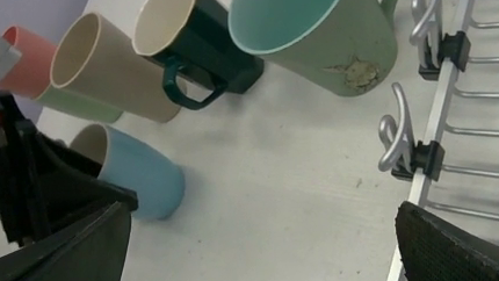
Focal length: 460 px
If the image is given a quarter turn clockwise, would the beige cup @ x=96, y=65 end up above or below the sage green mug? above
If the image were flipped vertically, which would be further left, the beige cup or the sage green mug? the beige cup
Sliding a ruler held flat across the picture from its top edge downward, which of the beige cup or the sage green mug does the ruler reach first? the sage green mug
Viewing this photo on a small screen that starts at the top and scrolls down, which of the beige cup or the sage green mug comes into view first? the sage green mug
